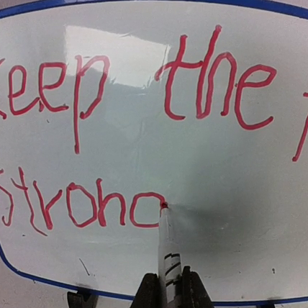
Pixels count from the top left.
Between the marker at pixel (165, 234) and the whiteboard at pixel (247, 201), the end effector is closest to the marker.
